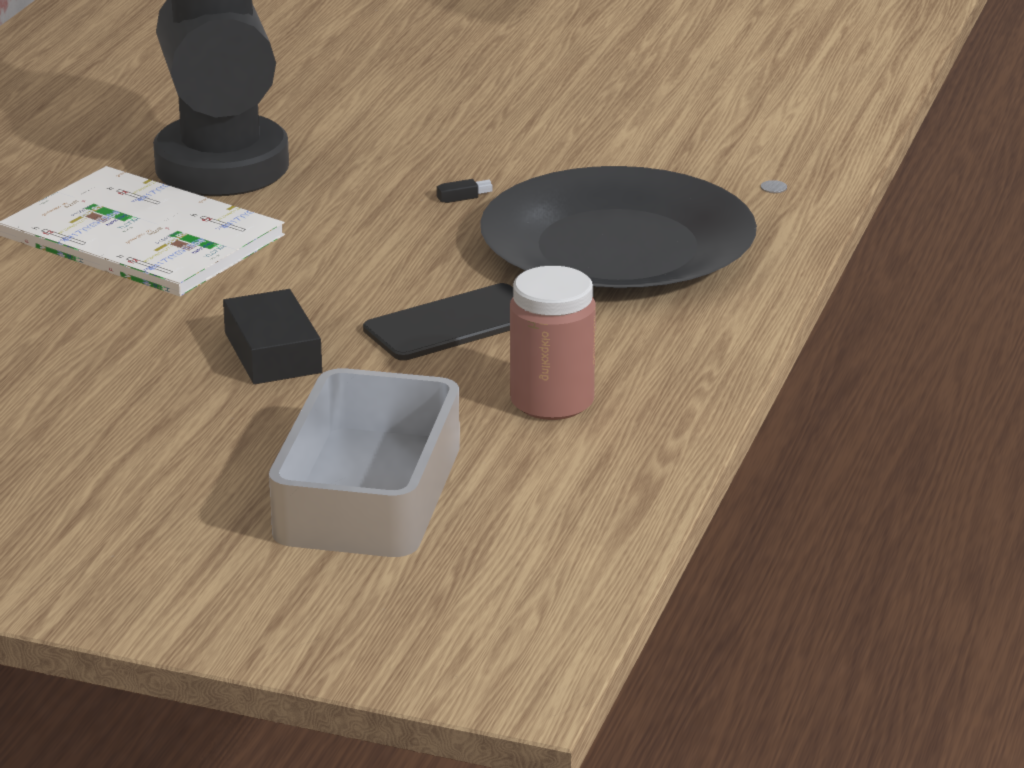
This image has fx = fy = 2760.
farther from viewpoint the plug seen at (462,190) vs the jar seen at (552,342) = plug
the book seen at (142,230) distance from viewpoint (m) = 2.56
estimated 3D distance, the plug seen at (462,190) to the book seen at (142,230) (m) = 0.31
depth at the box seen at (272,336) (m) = 2.33
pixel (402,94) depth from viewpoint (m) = 2.87
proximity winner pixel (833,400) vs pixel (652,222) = pixel (652,222)
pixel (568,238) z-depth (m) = 2.56
